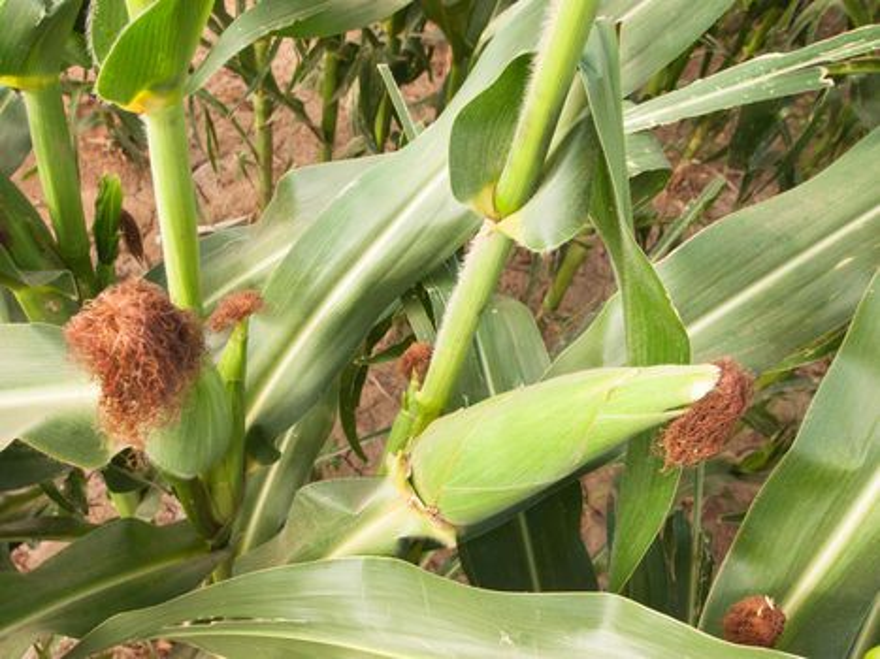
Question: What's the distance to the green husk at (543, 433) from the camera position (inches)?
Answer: 37.4 inches

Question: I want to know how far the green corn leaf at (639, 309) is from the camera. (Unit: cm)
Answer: 100.0 centimeters

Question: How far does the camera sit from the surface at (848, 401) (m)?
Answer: 1.163 meters

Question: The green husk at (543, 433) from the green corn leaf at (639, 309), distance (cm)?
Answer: 11.7 centimeters

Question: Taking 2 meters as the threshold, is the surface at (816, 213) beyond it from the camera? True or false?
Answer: false

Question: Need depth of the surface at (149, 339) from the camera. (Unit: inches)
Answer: 39.6 inches

